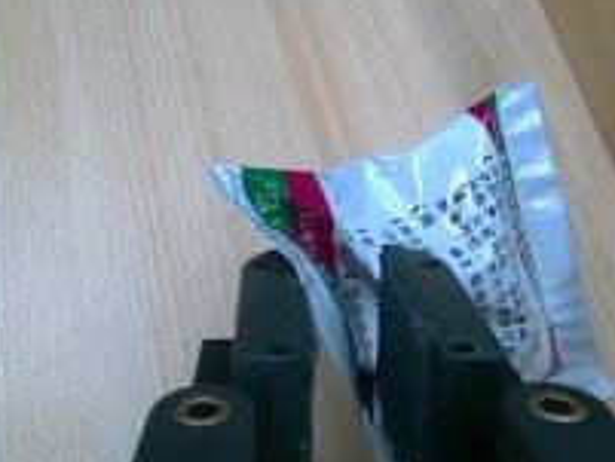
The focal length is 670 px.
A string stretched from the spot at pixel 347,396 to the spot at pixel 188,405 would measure 7.0 cm.
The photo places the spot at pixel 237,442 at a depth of 6.3 cm.
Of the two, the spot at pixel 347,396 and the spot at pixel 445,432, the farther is the spot at pixel 347,396.
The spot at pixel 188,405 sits 6.8 cm from the camera.
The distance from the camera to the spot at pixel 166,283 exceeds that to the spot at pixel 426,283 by 5.9 cm.
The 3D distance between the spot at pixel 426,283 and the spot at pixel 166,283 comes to 7.6 cm.
